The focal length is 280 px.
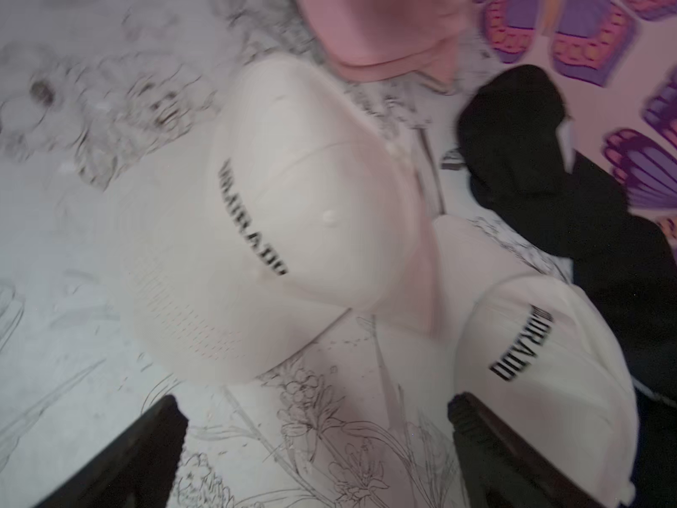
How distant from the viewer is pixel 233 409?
0.19m

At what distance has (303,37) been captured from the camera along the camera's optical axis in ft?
1.03

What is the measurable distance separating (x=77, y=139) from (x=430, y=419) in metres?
0.35

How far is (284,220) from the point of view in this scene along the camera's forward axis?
0.15 metres

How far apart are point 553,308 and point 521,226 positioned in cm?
9.2

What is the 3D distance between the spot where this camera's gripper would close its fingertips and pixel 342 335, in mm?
140

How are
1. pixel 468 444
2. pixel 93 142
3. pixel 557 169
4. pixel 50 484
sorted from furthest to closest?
pixel 557 169 → pixel 93 142 → pixel 50 484 → pixel 468 444

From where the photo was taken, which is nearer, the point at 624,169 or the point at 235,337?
the point at 235,337

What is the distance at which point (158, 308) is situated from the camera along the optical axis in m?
0.19

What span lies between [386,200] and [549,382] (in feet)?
0.60

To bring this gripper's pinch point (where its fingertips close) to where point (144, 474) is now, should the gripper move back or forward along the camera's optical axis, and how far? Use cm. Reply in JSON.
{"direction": "back", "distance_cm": 2.2}

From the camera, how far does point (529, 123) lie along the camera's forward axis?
0.29 m

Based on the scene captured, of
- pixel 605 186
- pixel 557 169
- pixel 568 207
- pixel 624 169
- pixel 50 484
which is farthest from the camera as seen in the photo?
pixel 624 169

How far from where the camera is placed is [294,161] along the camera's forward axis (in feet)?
0.47

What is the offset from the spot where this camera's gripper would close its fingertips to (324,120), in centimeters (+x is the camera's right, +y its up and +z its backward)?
(-0.1, 11.5, -5.3)

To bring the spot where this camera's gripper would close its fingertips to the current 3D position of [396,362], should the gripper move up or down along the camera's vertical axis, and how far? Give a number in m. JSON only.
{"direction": "down", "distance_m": 0.035}

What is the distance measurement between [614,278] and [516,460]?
1.210ft

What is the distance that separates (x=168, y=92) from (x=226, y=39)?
87mm

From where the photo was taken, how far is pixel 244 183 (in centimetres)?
15.6

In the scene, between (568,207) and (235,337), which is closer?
(235,337)

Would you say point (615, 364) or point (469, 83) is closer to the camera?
point (615, 364)

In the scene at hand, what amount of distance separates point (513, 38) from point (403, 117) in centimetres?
24.5

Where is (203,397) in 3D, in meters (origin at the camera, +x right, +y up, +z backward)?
(-0.093, -0.091, -0.190)

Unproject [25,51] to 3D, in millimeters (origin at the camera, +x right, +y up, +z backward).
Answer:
(-257, 154, -210)

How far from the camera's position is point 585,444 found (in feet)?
0.67

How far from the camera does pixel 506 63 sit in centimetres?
44.1

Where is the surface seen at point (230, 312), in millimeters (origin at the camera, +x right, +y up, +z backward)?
(-83, -41, -210)
